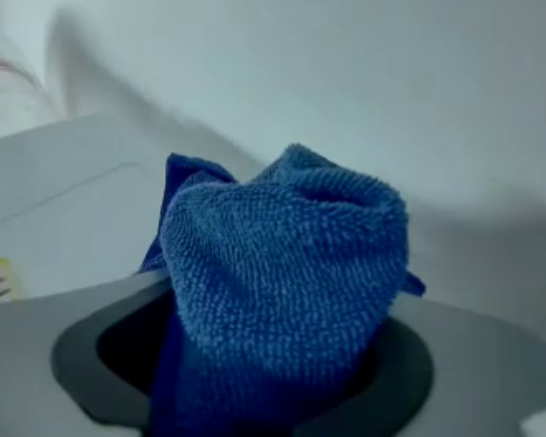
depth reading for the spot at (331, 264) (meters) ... 0.071
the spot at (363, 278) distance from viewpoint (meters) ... 0.072
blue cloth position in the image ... (283, 264)
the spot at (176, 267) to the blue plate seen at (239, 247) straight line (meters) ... can't see any blue plate
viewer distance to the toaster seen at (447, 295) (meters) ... not in this picture
